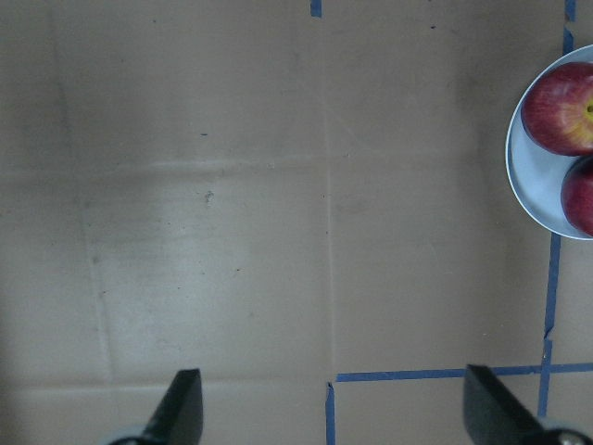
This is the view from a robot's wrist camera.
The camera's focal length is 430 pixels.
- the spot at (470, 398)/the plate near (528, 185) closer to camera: The spot at (470, 398)
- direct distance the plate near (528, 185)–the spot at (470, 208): 58 mm
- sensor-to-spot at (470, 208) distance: 431 mm
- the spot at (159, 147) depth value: 421 mm
